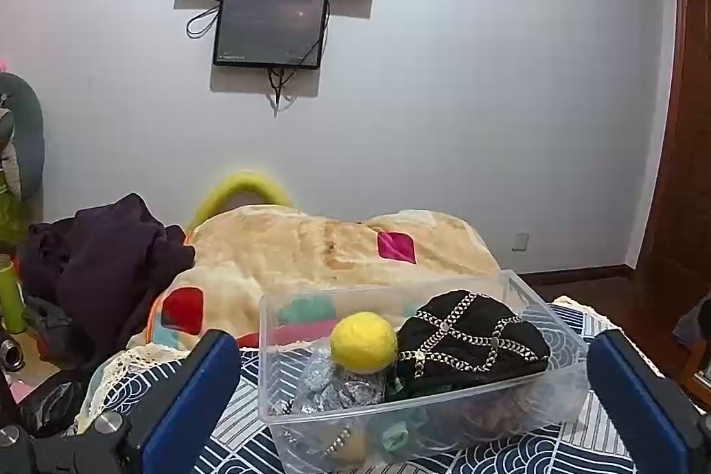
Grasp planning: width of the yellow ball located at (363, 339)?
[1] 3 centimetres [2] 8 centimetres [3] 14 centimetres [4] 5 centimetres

4

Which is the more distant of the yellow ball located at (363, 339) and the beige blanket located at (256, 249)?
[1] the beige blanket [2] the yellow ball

1

